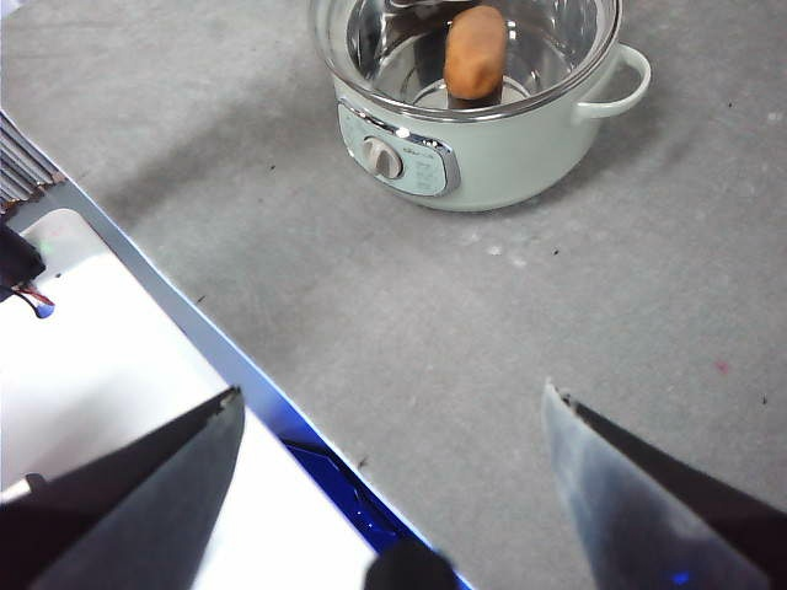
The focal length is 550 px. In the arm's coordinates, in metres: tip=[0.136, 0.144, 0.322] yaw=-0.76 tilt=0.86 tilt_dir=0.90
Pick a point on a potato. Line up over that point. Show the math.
Potato: at (476, 51)
Going straight down, the gripper lands at: (438, 525)
Offset right in the image ≈ 0.042 m
Offset up in the image ≈ 0.364 m
Image right, in the arm's axes = (cos(yaw), sin(yaw)) = (cos(-0.76), sin(-0.76)) = (0.725, -0.689)
Image up, in the arm's axes = (-sin(yaw), cos(yaw)) = (0.689, 0.725)
Move = offset right × image right + offset up × image up = 0.042 × (0.725, -0.689) + 0.364 × (0.689, 0.725) = (0.281, 0.235) m
Goal = tip + move = (0.136, 0.144) + (0.281, 0.235) = (0.417, 0.379) m
Length of the move = √(0.281² + 0.235²) = 0.366 m
Lined up already (within 0.02 m)? 0.366 ≥ 0.02, so no
